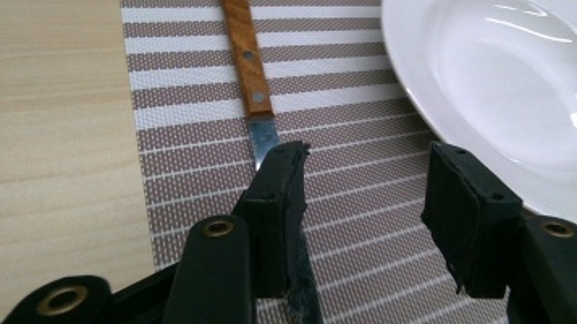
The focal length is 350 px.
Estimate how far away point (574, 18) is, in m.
0.254
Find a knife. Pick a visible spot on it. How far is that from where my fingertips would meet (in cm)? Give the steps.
Where the fingertips would meet: at (367, 177), depth ≈ 11.4 cm
Knife: at (246, 52), depth ≈ 18.5 cm
Forward = object depth - fingertip depth = 18.5 - 11.4 = 7.1 cm
Right of the fingertips ≈ -5.8 cm
Down from the fingertips ≈ -6.1 cm
Straight-line distance = √(forward² + right² + down²) = √(7.1² + (-5.8)² + (-6.1)²) = 11.0 cm
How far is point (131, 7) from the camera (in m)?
0.191
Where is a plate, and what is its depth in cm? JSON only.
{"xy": [535, 86], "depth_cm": 23.9}
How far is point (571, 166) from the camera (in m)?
0.208
